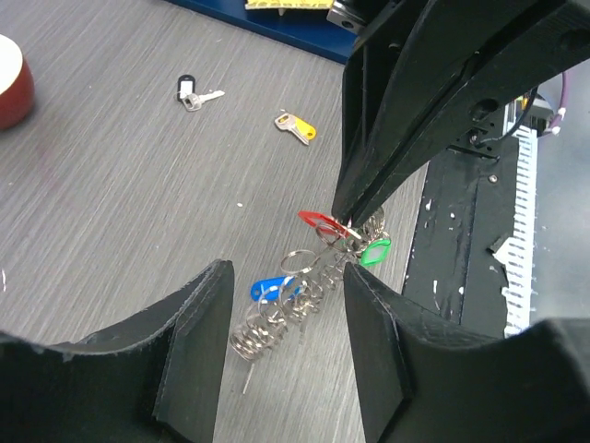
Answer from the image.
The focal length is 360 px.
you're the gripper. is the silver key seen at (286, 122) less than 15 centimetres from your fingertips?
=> No.
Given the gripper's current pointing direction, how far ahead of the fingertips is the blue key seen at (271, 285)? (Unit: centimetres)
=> 9.7 centimetres.
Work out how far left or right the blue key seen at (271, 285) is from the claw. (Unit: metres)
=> Left by 0.019 metres.
